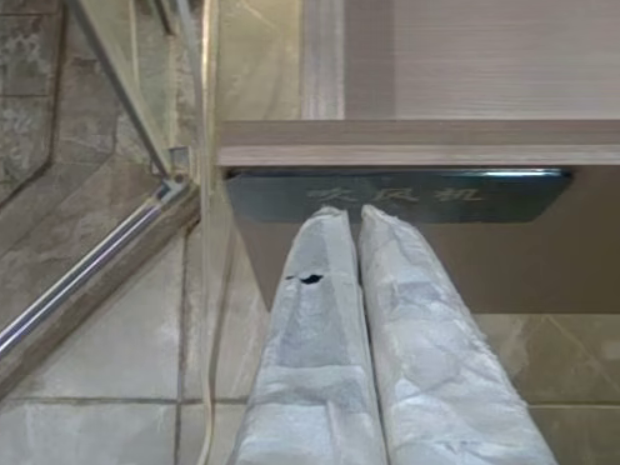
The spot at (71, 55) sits 0.691 meters from the camera.
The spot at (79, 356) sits 0.630 meters from the camera.
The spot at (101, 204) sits 0.638 meters from the camera.
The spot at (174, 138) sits 0.653 meters from the camera.
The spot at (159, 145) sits 0.607 meters from the camera.
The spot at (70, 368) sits 0.627 meters from the camera.
